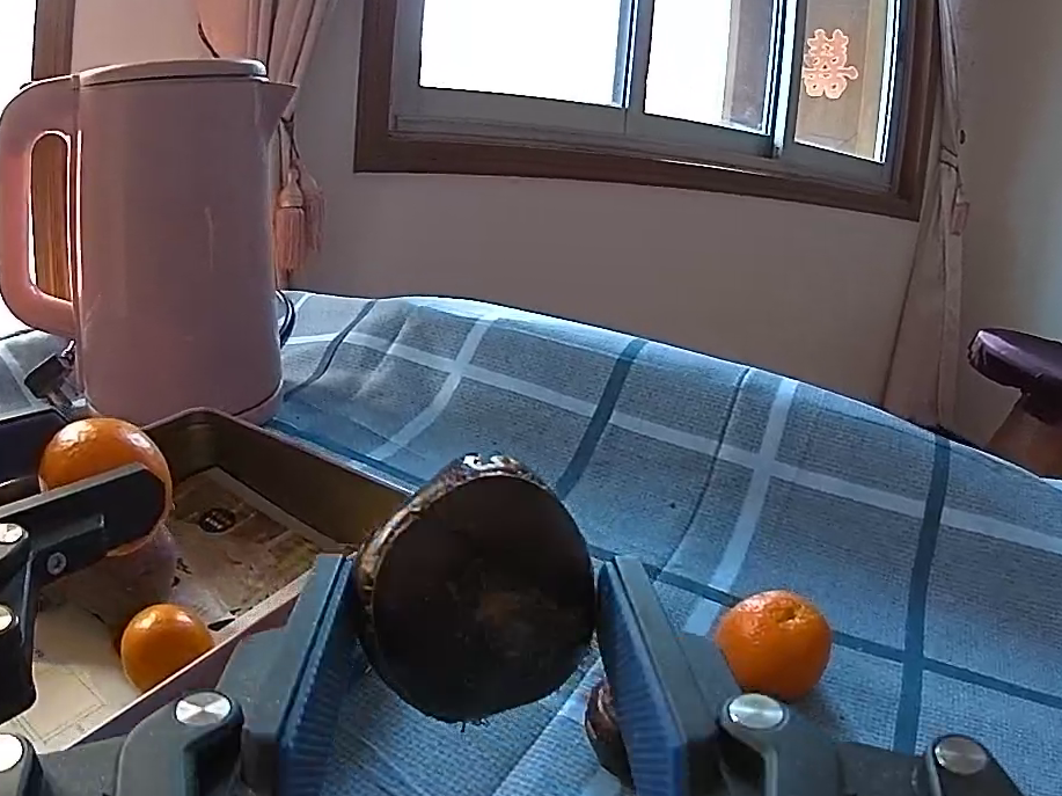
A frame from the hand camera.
from the camera's view, the checked blue cloth at x=870, y=517 is, relative to the dark brown fruit at x=476, y=603, on the right.
toward the checked blue cloth at x=870, y=517, the camera-relative depth direction for the dark brown fruit at x=476, y=603: farther
Carrying the dark brown fruit at x=476, y=603 to the small orange at x=162, y=642 means a horizontal move to the left in the frame.
the depth move for the small orange at x=162, y=642 to reach the dark brown fruit at x=476, y=603, relative to the camera, is closer
Horizontal move in the image needed to bring the dark brown fruit at x=476, y=603 to the open metal tin at x=277, y=458: left.
